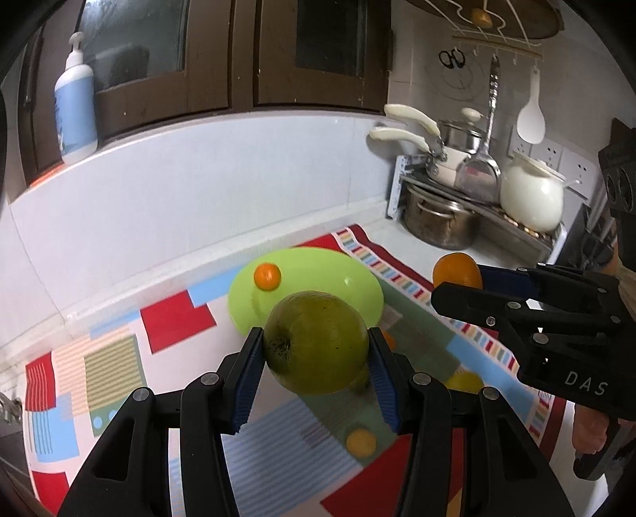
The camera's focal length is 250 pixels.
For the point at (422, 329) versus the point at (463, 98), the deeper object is the point at (463, 98).
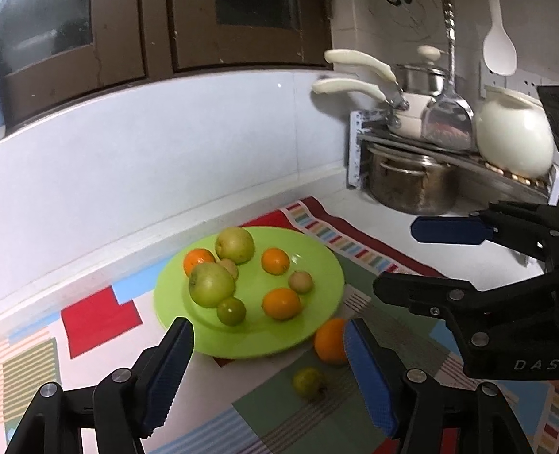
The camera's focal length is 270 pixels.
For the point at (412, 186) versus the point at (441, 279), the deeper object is the point at (412, 186).
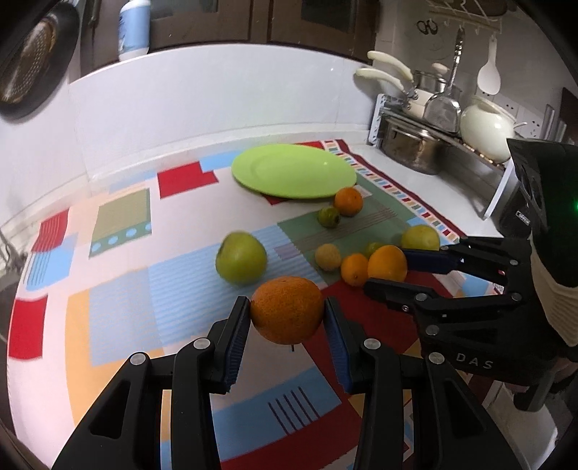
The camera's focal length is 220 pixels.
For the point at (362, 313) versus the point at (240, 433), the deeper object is the point at (362, 313).
